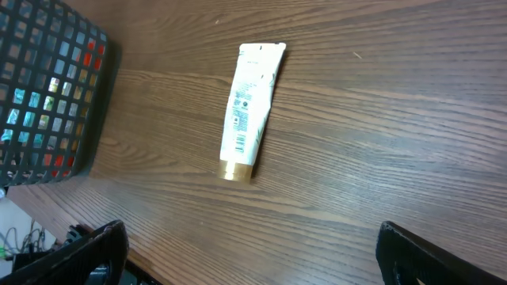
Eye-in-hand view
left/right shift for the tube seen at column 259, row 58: 0.010 metres to the right
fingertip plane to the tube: 0.328 metres
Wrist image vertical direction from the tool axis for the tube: up
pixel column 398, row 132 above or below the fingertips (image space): above
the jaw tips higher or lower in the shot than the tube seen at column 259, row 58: lower
